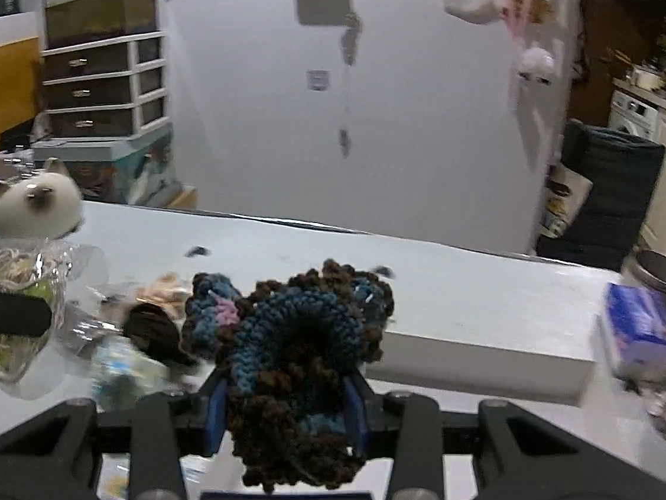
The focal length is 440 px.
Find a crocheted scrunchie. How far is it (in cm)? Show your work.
Position in the image: (285, 342)
Edge pixels: (285, 283), (296, 482)
Size in pixels = √((296 − 285)² + (482 − 283)²) = 199 px
Actual size ≈ 5.6 cm
Depth = focal length × actual size ÷ size in pixels = 440 × 5.6 ÷ 199 = 12.4 cm
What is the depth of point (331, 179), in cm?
126.8
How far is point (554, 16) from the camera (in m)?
0.83
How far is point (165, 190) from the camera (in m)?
1.35
